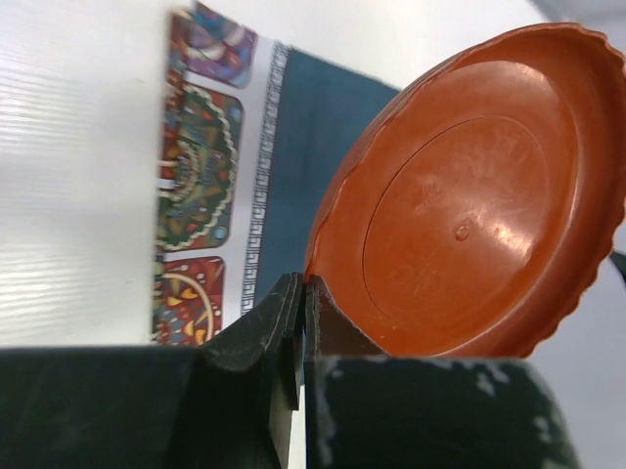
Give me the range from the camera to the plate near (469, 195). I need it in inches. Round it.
roughly 7in

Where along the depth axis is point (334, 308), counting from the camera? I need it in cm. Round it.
roughly 10cm

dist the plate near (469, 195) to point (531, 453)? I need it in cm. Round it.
roughly 16cm

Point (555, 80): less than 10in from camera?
yes

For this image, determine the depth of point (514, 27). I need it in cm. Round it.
roughly 53cm

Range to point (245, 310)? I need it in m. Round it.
roughly 0.32m

